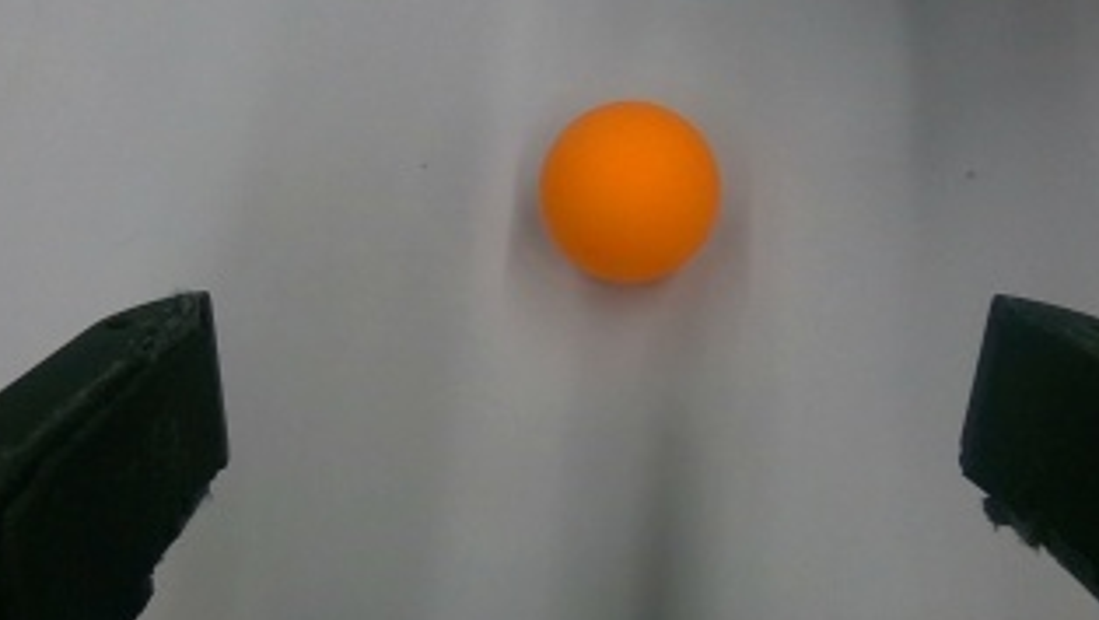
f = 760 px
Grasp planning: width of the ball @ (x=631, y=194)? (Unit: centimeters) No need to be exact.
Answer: The ball @ (x=631, y=194): about 4 centimeters.
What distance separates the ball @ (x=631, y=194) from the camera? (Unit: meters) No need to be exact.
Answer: 0.16 meters.
